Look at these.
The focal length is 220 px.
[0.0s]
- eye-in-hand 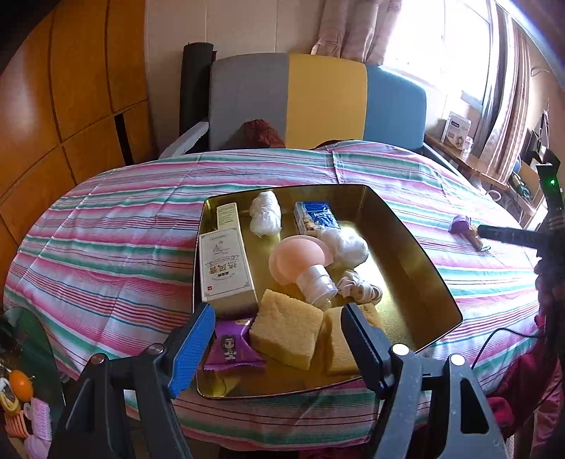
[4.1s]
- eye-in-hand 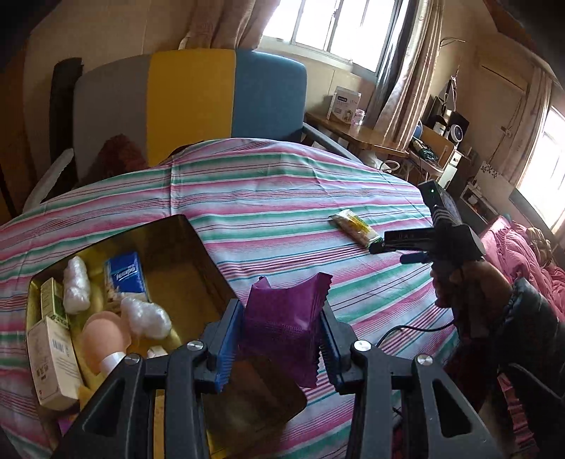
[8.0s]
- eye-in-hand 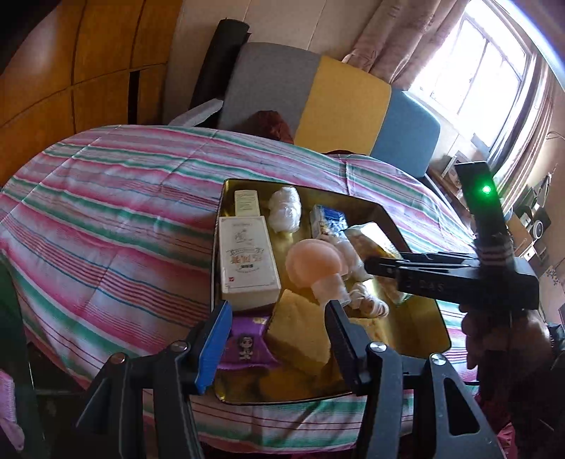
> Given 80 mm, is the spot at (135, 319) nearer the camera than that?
Nope
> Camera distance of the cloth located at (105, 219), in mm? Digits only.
248
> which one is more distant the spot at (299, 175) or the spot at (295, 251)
spot at (299, 175)
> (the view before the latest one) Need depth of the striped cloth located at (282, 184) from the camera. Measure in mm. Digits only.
486
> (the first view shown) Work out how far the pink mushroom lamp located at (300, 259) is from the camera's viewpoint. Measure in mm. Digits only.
243
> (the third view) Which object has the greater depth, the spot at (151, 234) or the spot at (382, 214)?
spot at (382, 214)
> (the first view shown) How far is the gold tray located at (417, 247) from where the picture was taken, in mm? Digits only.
247
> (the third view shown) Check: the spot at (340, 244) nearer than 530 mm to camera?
Yep
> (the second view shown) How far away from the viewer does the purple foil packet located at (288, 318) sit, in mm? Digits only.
99
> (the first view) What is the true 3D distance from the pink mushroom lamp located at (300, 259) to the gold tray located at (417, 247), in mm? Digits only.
161
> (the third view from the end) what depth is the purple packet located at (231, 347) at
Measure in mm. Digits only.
177
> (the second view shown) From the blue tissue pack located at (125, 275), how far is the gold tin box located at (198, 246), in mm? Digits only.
102
